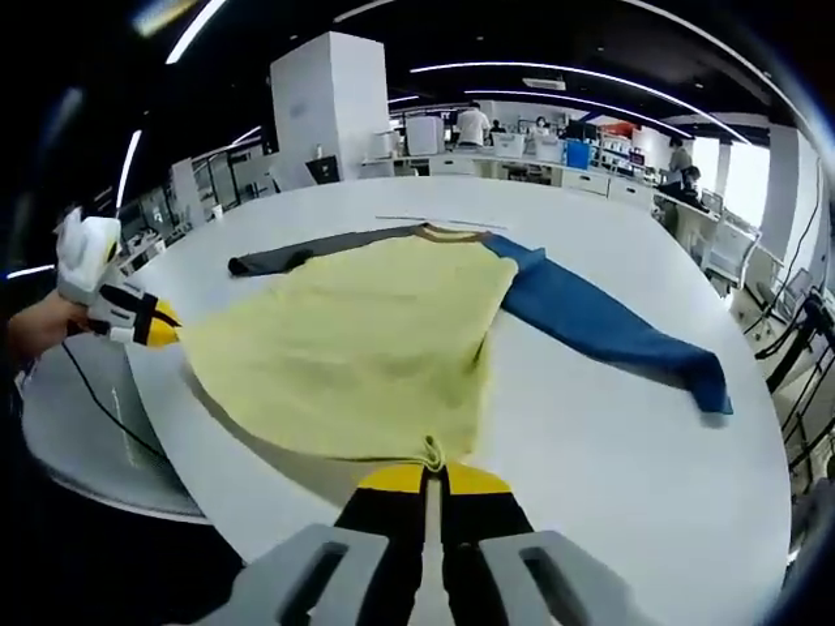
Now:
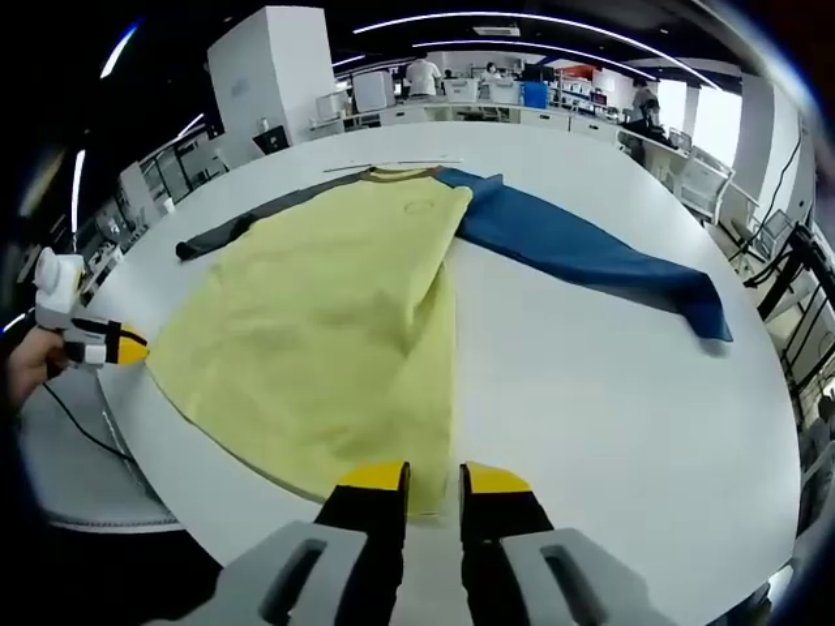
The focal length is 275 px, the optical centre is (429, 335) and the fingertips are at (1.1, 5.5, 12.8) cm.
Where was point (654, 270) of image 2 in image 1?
[669, 351]
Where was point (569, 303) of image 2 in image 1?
[592, 379]
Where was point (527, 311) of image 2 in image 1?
[554, 382]
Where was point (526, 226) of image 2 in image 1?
[562, 302]
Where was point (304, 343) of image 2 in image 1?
[356, 384]
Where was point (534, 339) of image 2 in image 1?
[557, 408]
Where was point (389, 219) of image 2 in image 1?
[441, 281]
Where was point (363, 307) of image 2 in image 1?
[413, 361]
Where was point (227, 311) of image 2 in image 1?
[280, 337]
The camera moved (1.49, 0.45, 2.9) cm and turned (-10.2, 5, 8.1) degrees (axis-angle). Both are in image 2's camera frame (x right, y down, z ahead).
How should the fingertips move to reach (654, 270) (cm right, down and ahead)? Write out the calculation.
Same point in image 1: (669, 351)
Lens distortion: too large to triangulate
Depth ≈ 17.0 cm
Right of the camera ≈ 19.0 cm
Down from the camera ≈ -5.5 cm
Offset = (right, down, depth) - fingertips = (19.0, -5.5, 17.0) - (1.1, 5.5, 12.8) = (17.9, -11.0, 4.2) cm
Between the fingers? no
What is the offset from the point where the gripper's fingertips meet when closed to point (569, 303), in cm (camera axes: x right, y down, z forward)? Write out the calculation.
Same point in image 1: (592, 379)
Lens distortion: too large to triangulate
Depth ≈ 17.5 cm
Right of the camera ≈ 9.8 cm
Down from the camera ≈ -2.3 cm
Offset = (right, down, depth) - fingertips = (9.8, -2.3, 17.5) - (1.1, 5.5, 12.8) = (8.7, -7.8, 4.7) cm
Between the fingers? no
